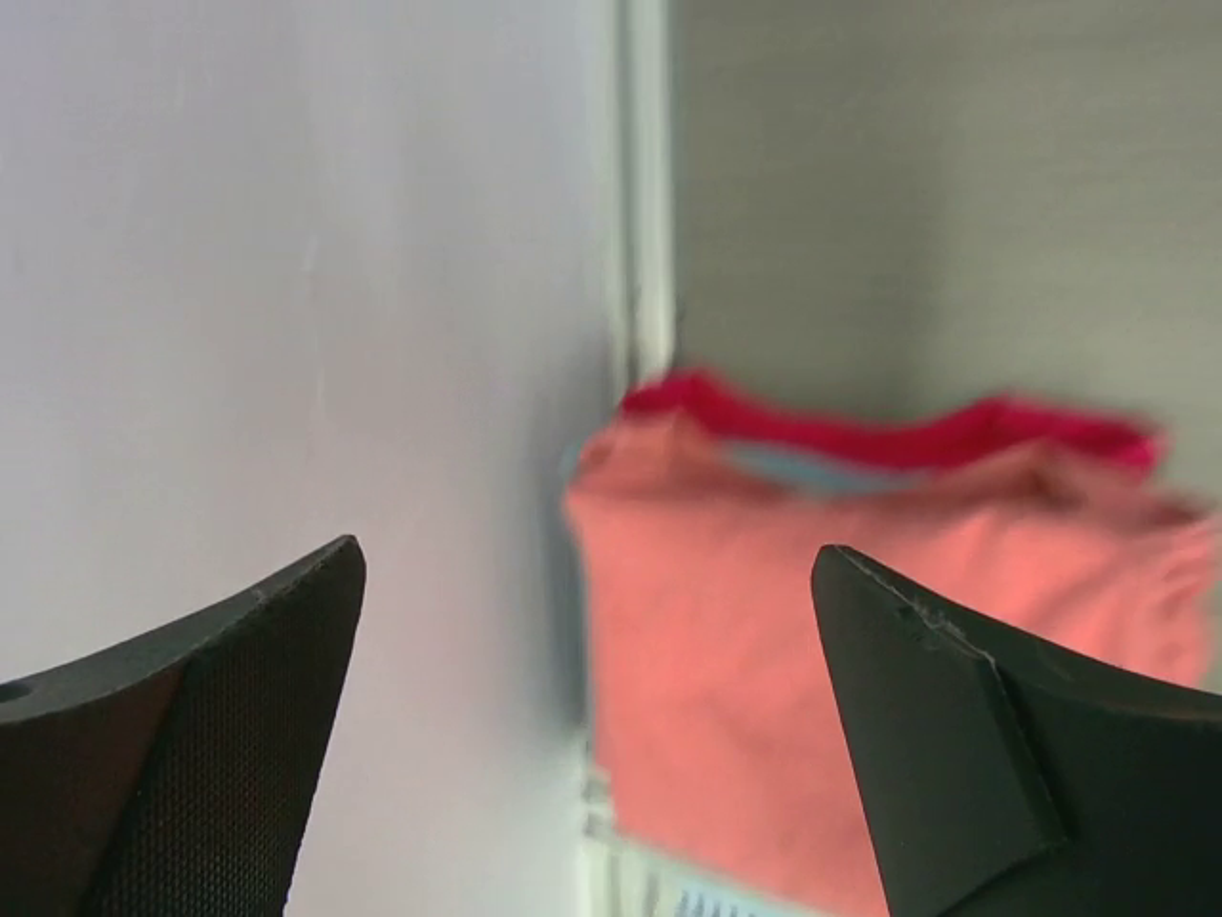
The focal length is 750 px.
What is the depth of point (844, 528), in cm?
30.2
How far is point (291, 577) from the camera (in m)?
0.122
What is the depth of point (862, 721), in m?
0.124
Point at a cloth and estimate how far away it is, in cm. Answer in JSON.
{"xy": [1003, 421], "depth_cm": 31.4}
